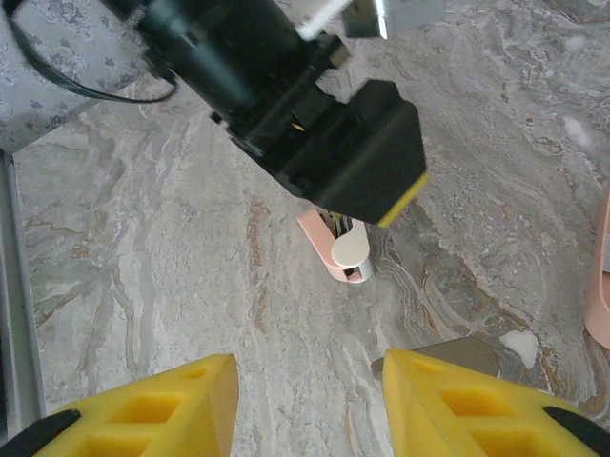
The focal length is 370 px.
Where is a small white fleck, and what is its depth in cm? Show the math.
Location: (519, 347)
Opposite edges: (516, 353), (533, 335)
Size in the image = sqrt((533 - 516)^2 + (353 - 335)^2) = 25 px
Physical size ≈ 1.5 cm
Depth = focal length * physical size / size in the image = 370 * 1.5 / 25 = 22.2 cm
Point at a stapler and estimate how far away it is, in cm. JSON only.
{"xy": [343, 250], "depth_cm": 25.0}
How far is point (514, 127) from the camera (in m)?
0.30
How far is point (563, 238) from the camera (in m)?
0.24
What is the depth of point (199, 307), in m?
0.29
